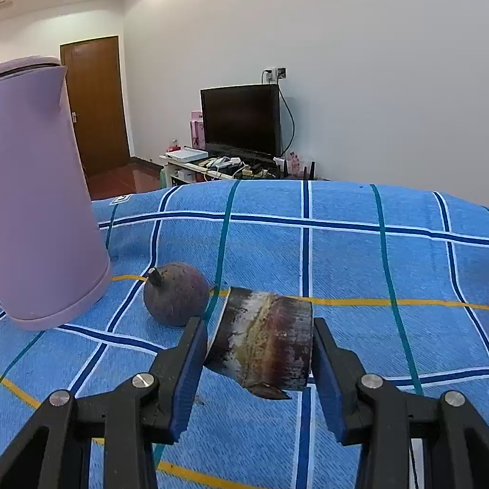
(1) From the camera's view, to catch the purple round fruit located at (176, 294) before it topples sideways into the lilac kettle, put the support on its left or right side?
Solution: left
(2) If they were matching objects, which would take up fewer pixels in this wrist-camera shot, the purple round fruit located at (176, 294) or the dark brown sugarcane chunk?
Solution: the purple round fruit
(3) Which direction word would guide someone correctly about where the purple round fruit located at (176, 294) is relative to the dark brown sugarcane chunk, right or left?
Solution: left
(4) Which vertical edge of the frame is not the closest one to the blue checked cloth located at (346, 256), right or left?
Solution: left
(5) Would the lilac kettle sit on the left once the photo is rotated through 180 degrees?
Solution: no
(6) If the image is revealed gradually from the bottom up, which of the lilac kettle or the purple round fruit located at (176, 294) appears last?
Solution: the lilac kettle
